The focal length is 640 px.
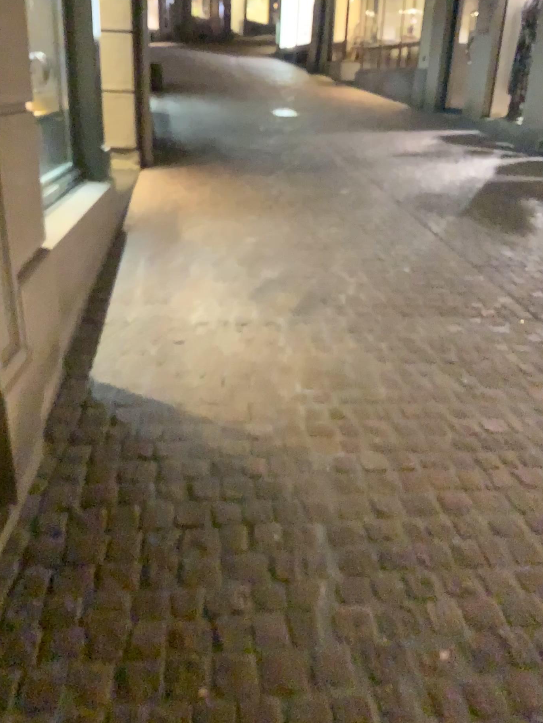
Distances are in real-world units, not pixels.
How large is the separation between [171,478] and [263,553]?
428mm

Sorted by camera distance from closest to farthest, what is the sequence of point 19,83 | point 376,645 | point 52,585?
1. point 376,645
2. point 52,585
3. point 19,83

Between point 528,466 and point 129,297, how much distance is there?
2.07 meters

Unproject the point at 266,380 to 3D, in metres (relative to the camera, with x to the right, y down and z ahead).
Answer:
(-0.02, 0.08, 2.64)

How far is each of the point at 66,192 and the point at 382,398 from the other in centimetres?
190

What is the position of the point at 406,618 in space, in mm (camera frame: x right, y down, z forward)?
(339, 647, 1619)

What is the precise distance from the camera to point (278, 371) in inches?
107

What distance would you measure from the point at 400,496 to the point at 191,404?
34.0 inches

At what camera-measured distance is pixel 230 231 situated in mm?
4393

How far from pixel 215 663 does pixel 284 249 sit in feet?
9.91

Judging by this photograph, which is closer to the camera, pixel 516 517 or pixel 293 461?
pixel 516 517

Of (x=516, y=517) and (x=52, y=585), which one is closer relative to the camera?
(x=52, y=585)

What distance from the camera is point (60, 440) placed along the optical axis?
7.19 feet

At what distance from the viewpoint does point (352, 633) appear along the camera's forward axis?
157 cm

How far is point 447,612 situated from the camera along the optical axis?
64.7 inches

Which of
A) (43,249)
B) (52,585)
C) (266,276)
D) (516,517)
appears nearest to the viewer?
(52,585)

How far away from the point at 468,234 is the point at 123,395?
10.6ft

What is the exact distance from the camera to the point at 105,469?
81.4 inches

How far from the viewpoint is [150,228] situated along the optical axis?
434cm

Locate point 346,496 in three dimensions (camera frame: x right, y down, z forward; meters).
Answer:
(0.24, 0.42, 2.02)

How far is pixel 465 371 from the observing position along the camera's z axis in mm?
2809

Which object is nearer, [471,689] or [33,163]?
[471,689]

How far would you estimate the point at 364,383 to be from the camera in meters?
2.66
